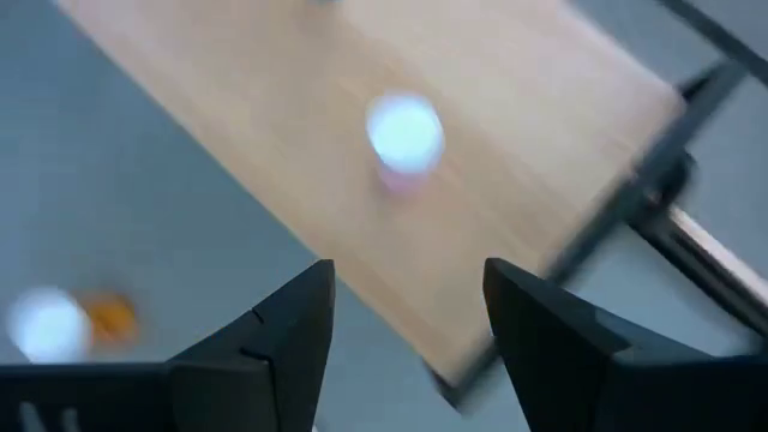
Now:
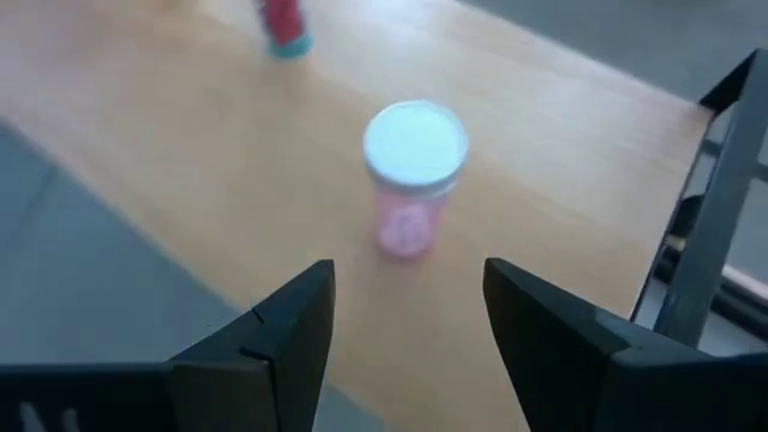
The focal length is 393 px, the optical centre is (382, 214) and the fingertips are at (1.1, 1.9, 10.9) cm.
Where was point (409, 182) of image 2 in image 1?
[394, 159]
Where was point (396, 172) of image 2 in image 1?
[385, 152]
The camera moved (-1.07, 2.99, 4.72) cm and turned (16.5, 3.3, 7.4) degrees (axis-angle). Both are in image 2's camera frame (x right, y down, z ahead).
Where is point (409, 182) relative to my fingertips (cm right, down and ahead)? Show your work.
In image 1: (394, 159)
Lens distortion: small
Corrected for the turn = (394, 159) rotated by (-16.5, -3.3, -7.4) degrees = (371, 273)
Shift in y = 273 - 182 = 91 px
Pixels from centre = 273 - 214 = 59 px
Depth = (focal length * move down - pixels from centre * move ahead) / shift = (393 * 2.99 - 59 * 4.72) / 91 = (1175.07 - 278.48) / 91 = 896.59 / 91 = 9.9 cm
Right of the camera = (x - centre x) * depth / focal length = (409 - 382) * 9.9 / 393 = 0.7 cm
Down from the camera = (y - centre y) * depth / focal length = (182 - 214) * 9.9 / 393 = -0.8 cm
From the fingertips = (right, down, depth) - fingertips = (0.7, -0.8, 9.9) - (1.1, 1.9, 10.9) = (-0.4, -2.7, -1.0) cm
Between the fingers? no
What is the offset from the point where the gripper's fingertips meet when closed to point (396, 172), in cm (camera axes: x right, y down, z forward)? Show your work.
In image 1: (385, 152)
Lens distortion: small
Corrected for the turn = (385, 152) rotated by (-16.5, -3.3, -7.4) degrees = (362, 267)
Shift in y = 267 - 172 = 95 px
Pixels from centre = 267 - 214 = 53 px
Depth = (focal length * move down - pixels from centre * move ahead) / shift = (393 * 2.99 - 53 * 4.72) / 95 = (1175.07 - 250.16) / 95 = 924.91 / 95 = 9.7 cm
Right of the camera = (x - centre x) * depth / focal length = (396 - 382) * 9.7 / 393 = 0.3 cm
Down from the camera = (y - centre y) * depth / focal length = (172 - 214) * 9.7 / 393 = -1.0 cm
From the fingertips = (right, down, depth) - fingertips = (0.3, -1.0, 9.7) - (1.1, 1.9, 10.9) = (-0.8, -2.9, -1.2) cm
Between the fingers? no
